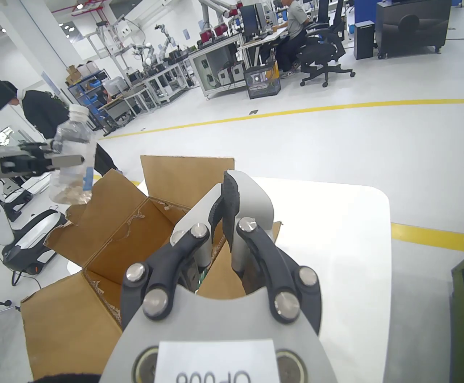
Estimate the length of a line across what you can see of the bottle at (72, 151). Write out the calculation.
Actual size ~ 18.4 cm
Edges: (68, 203), (77, 104)
Size in pixels = sqrt((77 - 68)**2 + (203 - 104)**2) = 99 px
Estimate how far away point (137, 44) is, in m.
4.711
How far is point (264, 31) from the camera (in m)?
2.562
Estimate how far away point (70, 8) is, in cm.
445.0
